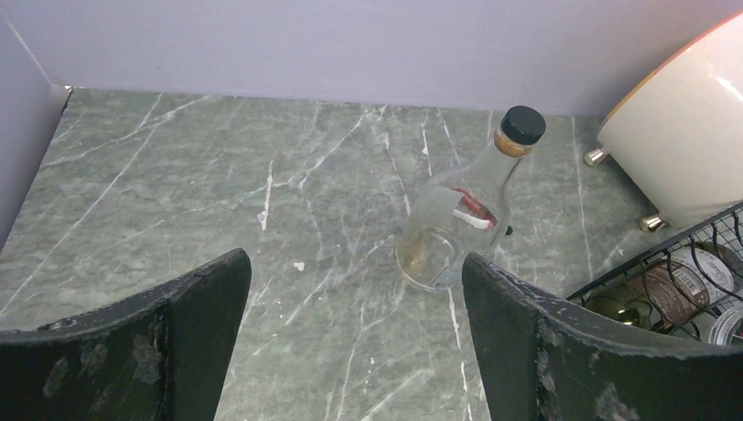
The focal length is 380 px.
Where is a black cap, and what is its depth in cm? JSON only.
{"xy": [522, 123], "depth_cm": 25.4}
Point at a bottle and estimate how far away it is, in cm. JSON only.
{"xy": [457, 219], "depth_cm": 33.9}
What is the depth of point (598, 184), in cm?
57.8
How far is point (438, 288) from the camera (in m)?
0.439
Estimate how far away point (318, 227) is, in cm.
47.7
